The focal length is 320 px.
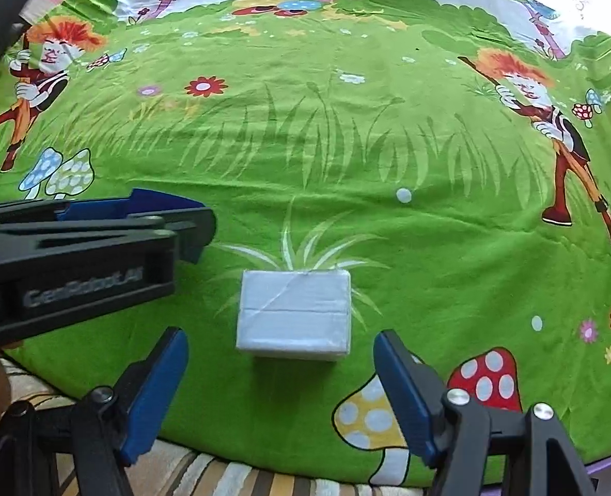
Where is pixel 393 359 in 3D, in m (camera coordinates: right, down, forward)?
(0.030, 0.037, 0.100)

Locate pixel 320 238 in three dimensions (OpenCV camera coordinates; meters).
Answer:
(0.009, -0.006, 0.180)

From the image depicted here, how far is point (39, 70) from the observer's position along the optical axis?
0.258m

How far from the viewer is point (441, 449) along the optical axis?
0.063 m

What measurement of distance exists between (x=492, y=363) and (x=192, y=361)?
16.6cm

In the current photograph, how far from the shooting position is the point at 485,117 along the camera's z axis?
228 mm

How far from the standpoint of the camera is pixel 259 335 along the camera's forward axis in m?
0.119

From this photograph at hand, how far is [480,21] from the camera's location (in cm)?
31.2

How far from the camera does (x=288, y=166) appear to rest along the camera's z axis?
0.202 meters

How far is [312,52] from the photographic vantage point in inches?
10.37

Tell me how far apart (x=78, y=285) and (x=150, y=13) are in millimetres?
500

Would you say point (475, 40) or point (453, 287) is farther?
point (475, 40)

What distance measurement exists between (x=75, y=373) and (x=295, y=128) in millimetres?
223

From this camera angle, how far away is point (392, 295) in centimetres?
16.7

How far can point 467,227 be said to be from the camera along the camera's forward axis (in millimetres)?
183

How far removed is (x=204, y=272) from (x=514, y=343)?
0.187 m

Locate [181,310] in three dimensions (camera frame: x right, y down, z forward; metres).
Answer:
(-0.069, 0.035, 0.165)

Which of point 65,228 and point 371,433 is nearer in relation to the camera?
point 65,228

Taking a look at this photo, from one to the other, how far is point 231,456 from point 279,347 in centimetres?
7.4

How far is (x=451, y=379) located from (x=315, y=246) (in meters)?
0.106

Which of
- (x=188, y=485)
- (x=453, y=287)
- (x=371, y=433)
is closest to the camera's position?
(x=188, y=485)

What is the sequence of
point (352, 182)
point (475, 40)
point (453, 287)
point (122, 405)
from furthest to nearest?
point (475, 40)
point (352, 182)
point (453, 287)
point (122, 405)

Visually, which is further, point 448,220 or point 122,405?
point 448,220
